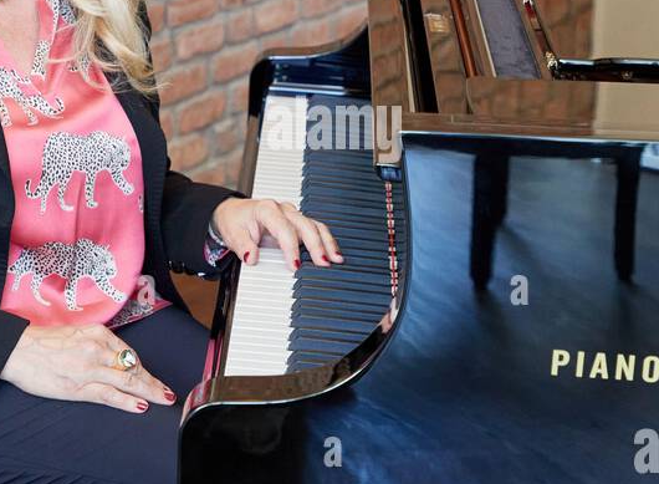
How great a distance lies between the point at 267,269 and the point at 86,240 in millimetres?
223

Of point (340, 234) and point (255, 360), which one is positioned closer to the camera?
point (255, 360)

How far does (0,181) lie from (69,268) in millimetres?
164

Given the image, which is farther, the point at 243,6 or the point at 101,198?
the point at 243,6

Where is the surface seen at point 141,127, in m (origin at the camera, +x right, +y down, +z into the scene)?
(-0.22, -0.13, 2.01)

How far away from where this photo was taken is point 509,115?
1512 mm

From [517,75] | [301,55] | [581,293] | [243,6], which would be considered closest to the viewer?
[581,293]

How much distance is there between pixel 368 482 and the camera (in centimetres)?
149

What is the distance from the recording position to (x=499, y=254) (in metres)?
1.45

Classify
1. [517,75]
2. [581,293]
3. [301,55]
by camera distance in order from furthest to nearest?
[301,55] → [517,75] → [581,293]

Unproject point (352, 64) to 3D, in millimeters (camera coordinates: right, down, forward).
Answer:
(31, -241, 2347)

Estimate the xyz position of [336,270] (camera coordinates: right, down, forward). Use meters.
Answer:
(0.01, 0.03, 1.89)

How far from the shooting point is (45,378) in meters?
1.78

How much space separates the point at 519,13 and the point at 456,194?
0.64 metres

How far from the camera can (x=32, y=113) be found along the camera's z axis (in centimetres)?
190

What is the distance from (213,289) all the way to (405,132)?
2419 mm

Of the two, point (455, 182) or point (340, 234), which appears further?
point (340, 234)

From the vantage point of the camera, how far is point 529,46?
6.27 feet

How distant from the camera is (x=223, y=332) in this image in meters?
1.75

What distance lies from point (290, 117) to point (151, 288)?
0.36m

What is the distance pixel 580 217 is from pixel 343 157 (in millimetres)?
787

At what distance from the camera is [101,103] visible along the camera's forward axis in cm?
196

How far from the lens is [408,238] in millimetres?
1466
